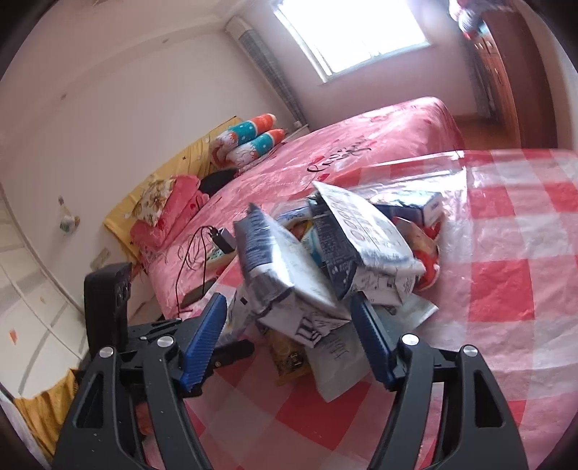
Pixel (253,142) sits 194.3 cm from the camera.
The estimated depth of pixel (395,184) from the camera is 28.6 cm.
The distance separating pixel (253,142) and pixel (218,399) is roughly 209.1 cm.
